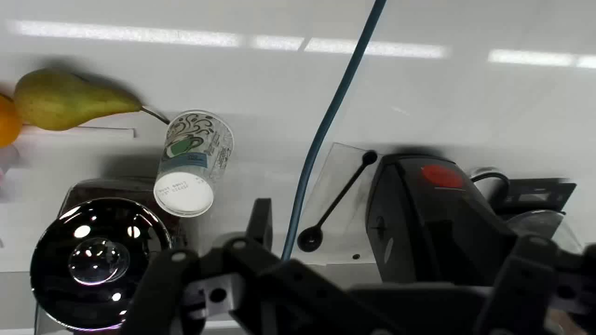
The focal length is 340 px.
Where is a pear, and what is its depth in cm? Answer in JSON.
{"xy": [70, 99], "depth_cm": 35.2}
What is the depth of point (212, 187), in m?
0.355
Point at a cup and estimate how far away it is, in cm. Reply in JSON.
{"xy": [195, 149], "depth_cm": 36.8}
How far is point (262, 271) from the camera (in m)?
0.096
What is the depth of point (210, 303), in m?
0.113
